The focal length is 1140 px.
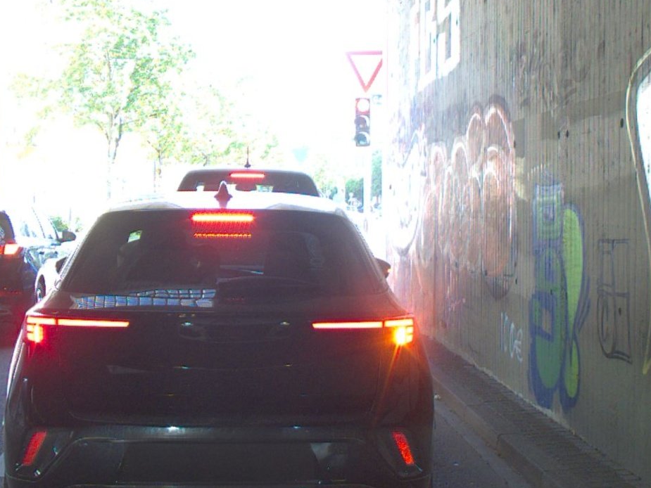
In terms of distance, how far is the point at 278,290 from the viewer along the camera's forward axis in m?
4.43

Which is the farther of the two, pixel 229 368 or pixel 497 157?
pixel 497 157

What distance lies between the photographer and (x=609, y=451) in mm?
6643

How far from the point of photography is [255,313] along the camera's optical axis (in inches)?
169

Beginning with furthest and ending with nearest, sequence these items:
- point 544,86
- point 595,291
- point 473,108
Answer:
1. point 473,108
2. point 544,86
3. point 595,291

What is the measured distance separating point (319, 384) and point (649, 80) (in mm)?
2844

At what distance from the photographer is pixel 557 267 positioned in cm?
777

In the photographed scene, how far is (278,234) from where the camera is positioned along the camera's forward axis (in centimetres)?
468

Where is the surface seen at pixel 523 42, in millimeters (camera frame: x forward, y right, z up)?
(8598, 1496, 1451)

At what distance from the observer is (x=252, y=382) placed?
419 cm

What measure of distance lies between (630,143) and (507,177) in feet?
9.01

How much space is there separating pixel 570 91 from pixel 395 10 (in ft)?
26.5

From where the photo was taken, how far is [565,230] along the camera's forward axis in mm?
7614

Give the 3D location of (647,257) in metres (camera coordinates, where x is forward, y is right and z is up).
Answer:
(6.19, 1.73, -0.07)

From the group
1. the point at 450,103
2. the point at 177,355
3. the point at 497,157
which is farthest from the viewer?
the point at 450,103

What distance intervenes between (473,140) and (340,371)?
6281mm

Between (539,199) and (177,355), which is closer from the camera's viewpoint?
(177,355)

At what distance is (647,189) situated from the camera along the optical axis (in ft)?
20.2

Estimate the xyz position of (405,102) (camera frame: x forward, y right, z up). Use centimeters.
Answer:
(1435, 101, 171)

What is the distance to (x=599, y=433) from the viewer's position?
23.1 feet

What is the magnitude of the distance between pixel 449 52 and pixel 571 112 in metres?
4.21

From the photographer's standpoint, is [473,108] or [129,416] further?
[473,108]

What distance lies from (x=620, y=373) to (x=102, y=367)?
3.38 m
